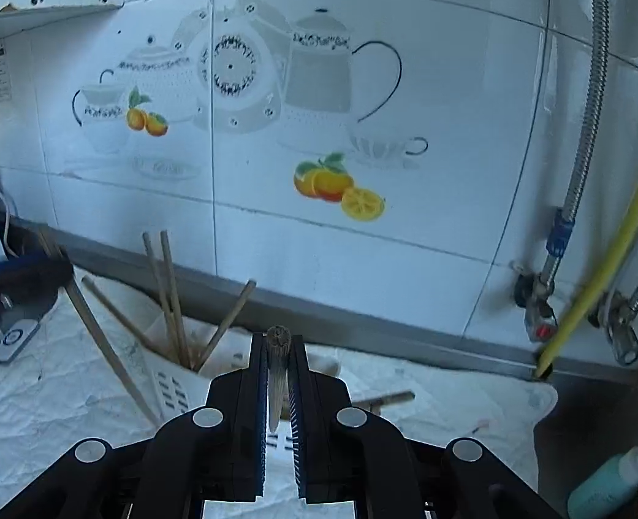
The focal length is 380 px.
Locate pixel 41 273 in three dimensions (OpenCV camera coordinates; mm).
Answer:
(-130, 8, 143)

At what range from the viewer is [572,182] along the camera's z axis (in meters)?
0.29

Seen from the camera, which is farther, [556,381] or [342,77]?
[556,381]

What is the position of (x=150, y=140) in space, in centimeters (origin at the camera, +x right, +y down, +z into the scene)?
(-20.5, -14.7, 41.4)

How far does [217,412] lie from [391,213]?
33.7 cm

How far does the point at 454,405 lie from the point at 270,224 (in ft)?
1.09

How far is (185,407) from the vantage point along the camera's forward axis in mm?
365

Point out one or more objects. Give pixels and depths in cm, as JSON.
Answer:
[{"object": "white holder", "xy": [175, 385], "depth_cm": 34.8}]

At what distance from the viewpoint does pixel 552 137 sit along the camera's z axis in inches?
11.93

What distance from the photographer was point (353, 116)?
34.8 cm

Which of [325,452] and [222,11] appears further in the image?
[222,11]

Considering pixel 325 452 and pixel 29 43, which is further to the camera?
pixel 29 43

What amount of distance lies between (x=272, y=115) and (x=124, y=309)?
0.38 meters

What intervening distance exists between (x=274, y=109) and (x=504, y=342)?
387 mm

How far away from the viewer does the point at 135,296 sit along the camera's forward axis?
0.51m

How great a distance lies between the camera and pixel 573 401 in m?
0.41

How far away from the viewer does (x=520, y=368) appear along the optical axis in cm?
41.4

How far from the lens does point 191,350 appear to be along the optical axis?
0.39m
